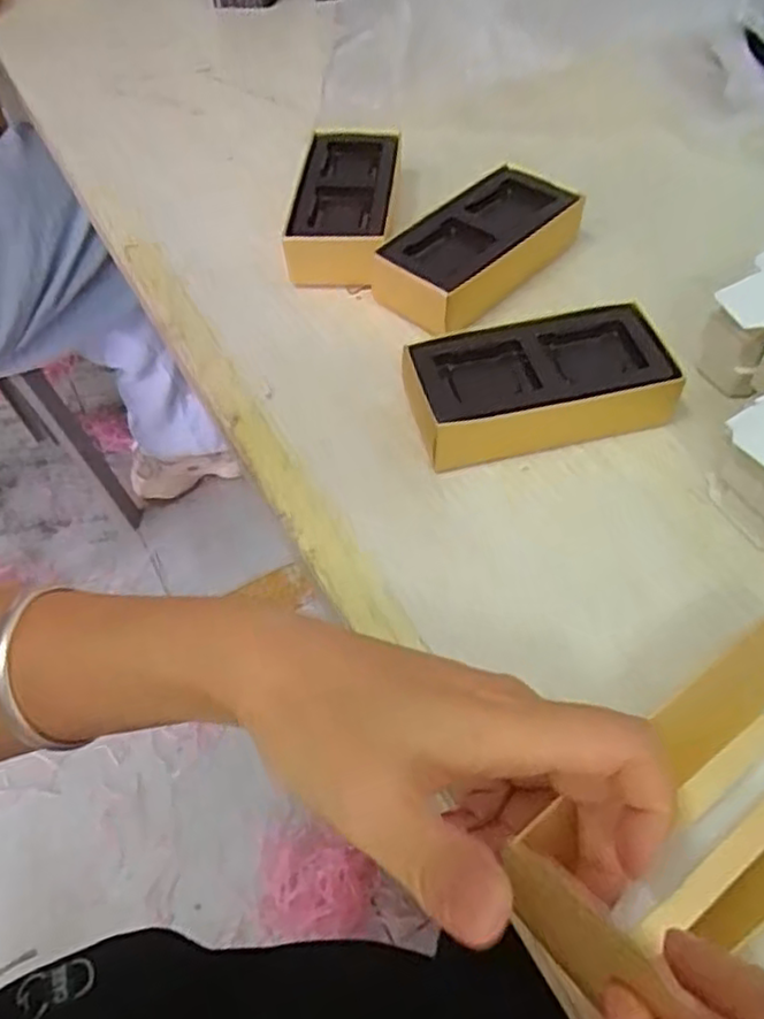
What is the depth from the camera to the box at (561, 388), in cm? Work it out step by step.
Edge pixels: (412, 412), (674, 358)
Real size across the line of sight ≈ 12.4 cm
Apparent size = √((674 − 412)² + (412 − 358)²) = 268 px
Focal length ≈ 760 px
Distance from the camera = focal length × real size / apparent size = 760 × 12.4 / 268 = 35.2 cm
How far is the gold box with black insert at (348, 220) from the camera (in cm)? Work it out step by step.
Edge pixels: (352, 131), (329, 289)
Real size across the line of sight ≈ 9.4 cm
Apparent size = √((352 − 329)² + (289 − 131)²) = 160 px
Distance from the camera = focal length × real size / apparent size = 760 × 9.4 / 160 = 44.6 cm
